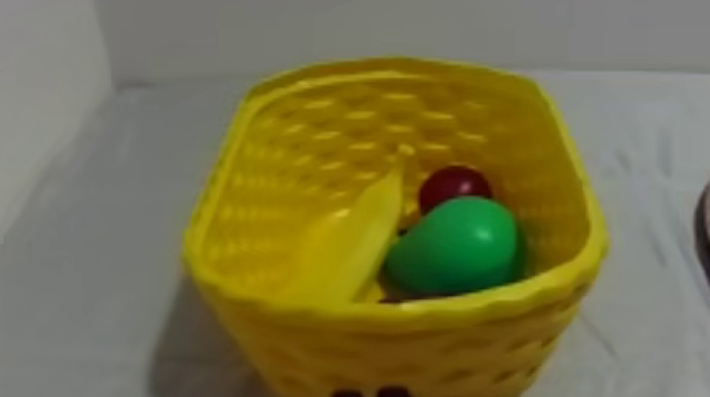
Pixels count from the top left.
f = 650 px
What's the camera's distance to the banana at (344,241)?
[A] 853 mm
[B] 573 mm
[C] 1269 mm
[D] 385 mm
[D]
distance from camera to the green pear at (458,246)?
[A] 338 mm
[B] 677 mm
[A]
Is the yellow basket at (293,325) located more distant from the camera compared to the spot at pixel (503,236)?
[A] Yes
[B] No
[B]
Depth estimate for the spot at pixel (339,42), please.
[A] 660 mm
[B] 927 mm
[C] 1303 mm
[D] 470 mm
[A]
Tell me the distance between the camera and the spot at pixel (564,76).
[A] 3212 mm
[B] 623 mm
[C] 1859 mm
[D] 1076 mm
[B]
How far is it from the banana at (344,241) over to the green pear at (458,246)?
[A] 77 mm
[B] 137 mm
[A]
